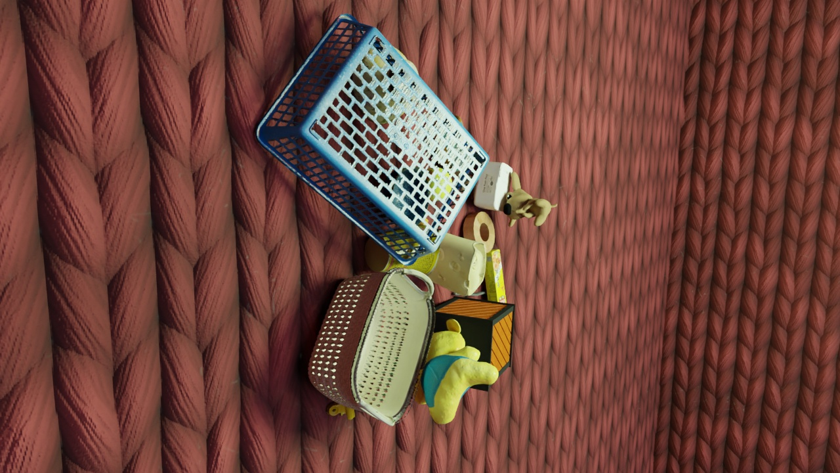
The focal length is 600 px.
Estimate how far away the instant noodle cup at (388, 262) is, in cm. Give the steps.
Edge pixels: (364, 254), (435, 265)
Actual size parallel to the image plane ≈ 13.3 cm
Size in the image = √((435 - 364)² + (265 - 254)²) = 72 px
Depth = focal length × actual size / size in the image = 600 × 13.3 / 72 = 110.8 cm
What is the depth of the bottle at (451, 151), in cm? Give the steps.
Edge pixels: (454, 118), (460, 192)
Actual size parallel to the image plane ≈ 15.3 cm
Size in the image = √((460 - 454)² + (192 - 118)²) = 74 px
Depth = focal length × actual size / size in the image = 600 × 15.3 / 74 = 124.1 cm
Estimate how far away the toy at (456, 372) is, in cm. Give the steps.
Edge pixels: (418, 403), (478, 349)
Actual size parallel to the image plane ≈ 14.5 cm
Size in the image = √((478 - 418)² + (403 - 349)²) = 81 px
Depth = focal length × actual size / size in the image = 600 × 14.5 / 81 = 107.4 cm
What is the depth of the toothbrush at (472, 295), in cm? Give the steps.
Edge pixels: (452, 294), (485, 293)
Actual size parallel to the image plane ≈ 7.7 cm
Size in the image = √((485 - 452)² + (294 - 293)²) = 33 px
Depth = focal length × actual size / size in the image = 600 × 7.7 / 33 = 140.0 cm
